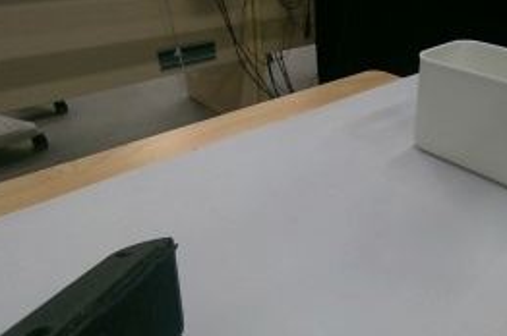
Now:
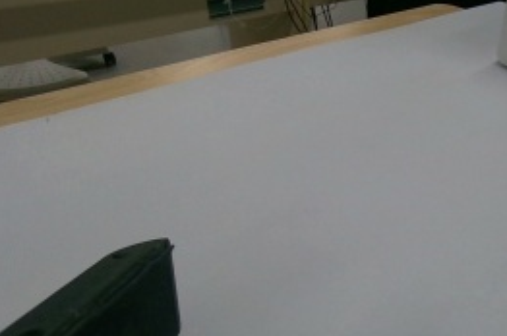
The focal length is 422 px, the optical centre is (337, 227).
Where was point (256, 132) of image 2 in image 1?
hidden
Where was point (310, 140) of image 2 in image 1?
[217, 249]
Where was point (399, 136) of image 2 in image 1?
[307, 239]
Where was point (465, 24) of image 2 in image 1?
[390, 98]
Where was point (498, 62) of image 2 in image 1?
[415, 146]
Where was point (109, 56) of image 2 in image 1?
[60, 105]
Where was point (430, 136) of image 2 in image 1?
[338, 237]
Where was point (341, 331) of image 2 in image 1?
out of view
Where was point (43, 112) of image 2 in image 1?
out of view
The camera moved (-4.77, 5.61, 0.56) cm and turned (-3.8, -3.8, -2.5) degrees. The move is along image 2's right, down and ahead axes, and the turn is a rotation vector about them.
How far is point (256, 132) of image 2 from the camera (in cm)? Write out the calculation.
In image 1: hidden, so can't triangulate
Estimated depth: about 31.1 cm
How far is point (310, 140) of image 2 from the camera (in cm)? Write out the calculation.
In image 1: (217, 249)
Lens distortion: small
Corrected for the turn = (217, 249) rotated by (3.8, 3.8, 2.5) degrees = (247, 216)
Disparity in y = 216 - 140 = 76 px
Pixels from centre = 216 - 227 = -11 px
Depth = (focal length * move down - pixels from centre * move ahead) / disparity = (422 * 5.61 - (-11) * 0.56) / 76 = (2367.42 - (-6.16)) / 76 = 2373.58 / 76 = 31.2 cm
